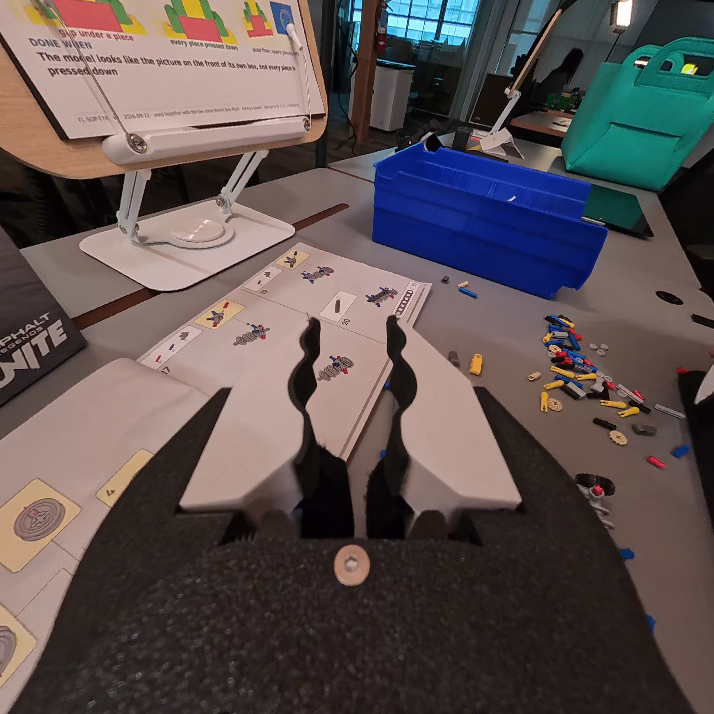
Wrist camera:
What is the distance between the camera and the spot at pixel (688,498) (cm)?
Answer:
The spot at pixel (688,498) sits 22.3 cm from the camera.
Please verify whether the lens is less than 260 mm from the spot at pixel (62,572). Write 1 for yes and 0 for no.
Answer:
1
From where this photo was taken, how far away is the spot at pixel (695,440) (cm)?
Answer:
In camera coordinates, the spot at pixel (695,440) has a depth of 25.8 cm.
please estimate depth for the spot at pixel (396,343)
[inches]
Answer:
Looking through the camera, the spot at pixel (396,343) is about 4.8 in away.
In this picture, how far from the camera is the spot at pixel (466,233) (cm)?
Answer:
In camera coordinates, the spot at pixel (466,233) has a depth of 38.9 cm.
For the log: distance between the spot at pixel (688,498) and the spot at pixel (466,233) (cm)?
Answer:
Straight-line distance, the spot at pixel (688,498) to the spot at pixel (466,233): 33.1 cm.
